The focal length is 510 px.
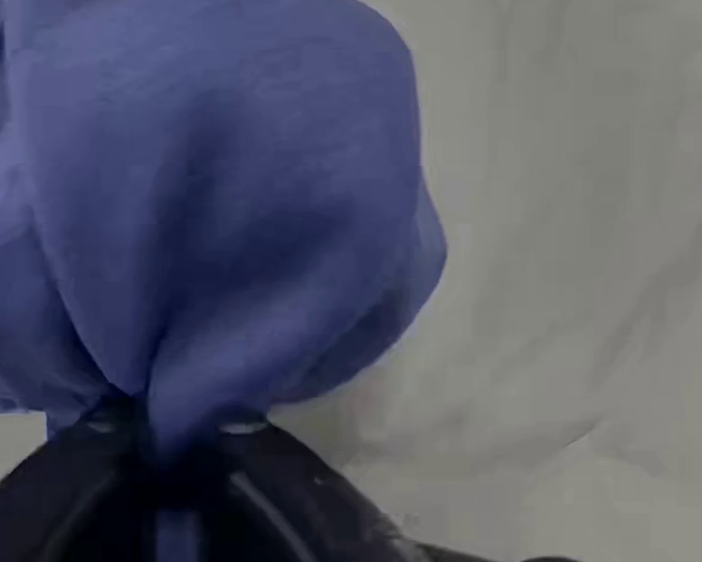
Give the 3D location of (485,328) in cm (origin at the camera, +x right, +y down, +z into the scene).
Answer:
(3.5, 1.3, 13.3)

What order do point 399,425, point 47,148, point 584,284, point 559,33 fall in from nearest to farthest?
point 47,148
point 399,425
point 584,284
point 559,33

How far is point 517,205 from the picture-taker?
0.145m

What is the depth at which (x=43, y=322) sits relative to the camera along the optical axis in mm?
77

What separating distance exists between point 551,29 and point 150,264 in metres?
0.167

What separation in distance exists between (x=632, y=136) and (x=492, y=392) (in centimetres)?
10.4

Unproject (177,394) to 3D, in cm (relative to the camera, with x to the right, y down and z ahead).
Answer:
(-2.8, 2.0, 8.4)

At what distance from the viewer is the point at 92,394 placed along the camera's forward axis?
0.089 m

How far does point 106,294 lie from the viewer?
0.073m

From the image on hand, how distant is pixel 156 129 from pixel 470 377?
0.097 m

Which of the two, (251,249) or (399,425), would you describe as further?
(399,425)

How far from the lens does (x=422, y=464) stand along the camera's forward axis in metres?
0.122

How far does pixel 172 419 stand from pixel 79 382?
20mm

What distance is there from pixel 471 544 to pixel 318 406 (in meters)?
0.054

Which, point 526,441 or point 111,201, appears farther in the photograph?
point 526,441

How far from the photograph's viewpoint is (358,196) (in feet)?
0.262

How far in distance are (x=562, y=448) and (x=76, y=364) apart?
4.76 inches

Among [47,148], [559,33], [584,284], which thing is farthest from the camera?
[559,33]

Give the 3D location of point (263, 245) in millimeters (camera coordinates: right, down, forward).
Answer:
(-14, -5, 79)

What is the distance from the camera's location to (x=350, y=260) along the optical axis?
0.273ft

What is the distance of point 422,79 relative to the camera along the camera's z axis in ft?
0.482

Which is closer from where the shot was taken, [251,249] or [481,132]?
[251,249]

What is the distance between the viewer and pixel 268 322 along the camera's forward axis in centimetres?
8.3
